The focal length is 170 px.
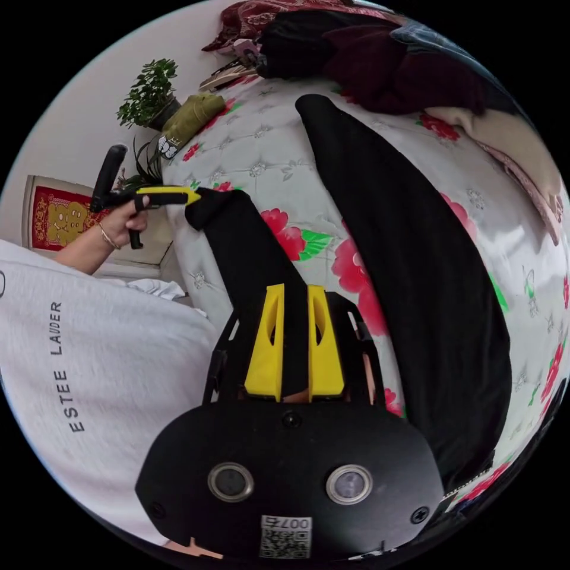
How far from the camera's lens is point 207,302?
32.0cm

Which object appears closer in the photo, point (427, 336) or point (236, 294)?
point (427, 336)

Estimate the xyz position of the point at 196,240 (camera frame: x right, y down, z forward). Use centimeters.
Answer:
(-21.8, -12.1, 35.7)

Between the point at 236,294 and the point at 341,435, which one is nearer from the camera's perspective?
the point at 341,435

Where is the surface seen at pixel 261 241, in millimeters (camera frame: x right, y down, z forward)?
(-43, -84, 273)

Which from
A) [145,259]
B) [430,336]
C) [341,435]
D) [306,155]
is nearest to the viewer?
[341,435]

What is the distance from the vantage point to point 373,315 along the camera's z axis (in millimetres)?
208

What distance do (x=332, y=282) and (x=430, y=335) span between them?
0.516ft

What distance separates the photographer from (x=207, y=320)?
0.303m

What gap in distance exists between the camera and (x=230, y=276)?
11.55 inches

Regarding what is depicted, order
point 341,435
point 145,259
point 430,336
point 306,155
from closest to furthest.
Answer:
point 341,435 → point 430,336 → point 306,155 → point 145,259

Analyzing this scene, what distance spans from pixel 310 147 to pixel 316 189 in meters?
0.113

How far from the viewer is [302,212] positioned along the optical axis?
0.845ft

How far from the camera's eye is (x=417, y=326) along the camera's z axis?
6.95 inches

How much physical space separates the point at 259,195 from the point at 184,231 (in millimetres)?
236

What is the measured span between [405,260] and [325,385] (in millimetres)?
207

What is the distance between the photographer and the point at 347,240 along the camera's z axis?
0.227m

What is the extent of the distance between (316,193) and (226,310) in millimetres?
262

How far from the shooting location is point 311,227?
24.9cm

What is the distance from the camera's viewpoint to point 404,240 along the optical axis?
0.188m

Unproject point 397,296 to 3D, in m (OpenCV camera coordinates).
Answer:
(0.145, 0.007, 0.191)

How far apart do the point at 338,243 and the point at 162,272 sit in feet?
8.528
